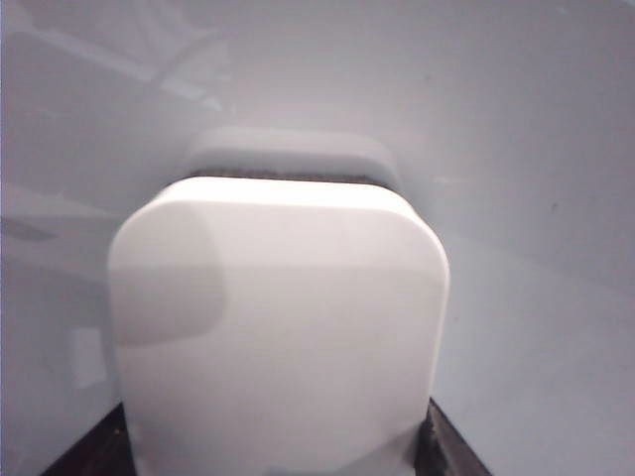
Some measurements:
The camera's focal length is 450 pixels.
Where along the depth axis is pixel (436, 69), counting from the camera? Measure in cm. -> approx. 9.4 cm
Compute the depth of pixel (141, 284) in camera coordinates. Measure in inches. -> approx. 2.9 in
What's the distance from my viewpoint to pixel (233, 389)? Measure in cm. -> approx. 8.0 cm
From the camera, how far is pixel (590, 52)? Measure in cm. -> approx. 9.7 cm
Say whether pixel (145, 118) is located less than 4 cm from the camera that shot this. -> nope
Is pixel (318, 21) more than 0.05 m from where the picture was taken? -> yep
